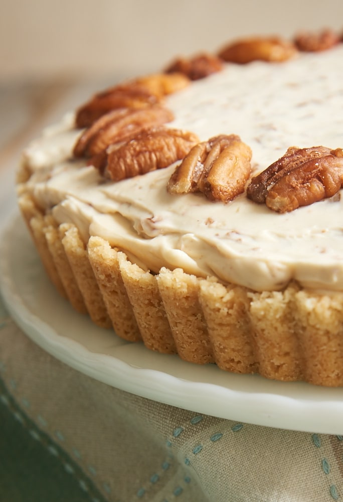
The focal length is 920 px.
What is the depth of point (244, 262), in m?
0.197
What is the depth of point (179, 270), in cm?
20.5
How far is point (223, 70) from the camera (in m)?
0.321
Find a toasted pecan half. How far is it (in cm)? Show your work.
Pixel: (145, 152)
Endpoints: (98, 167), (197, 136)
Size in the image = √((197 - 98)² + (167 - 136)²) = 104 px
Real size ≈ 2.6 cm
Distance = focal length × real size / size in the image = 920 × 2.6 / 104 = 23.0 cm
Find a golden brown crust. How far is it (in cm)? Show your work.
Pixel: (83, 274)
Endpoints: (63, 223), (104, 327)
Size in the image = √((104 - 63)² + (327 - 223)²) = 112 px
Real size ≈ 2.8 cm
Distance = focal length × real size / size in the image = 920 × 2.8 / 112 = 23.0 cm
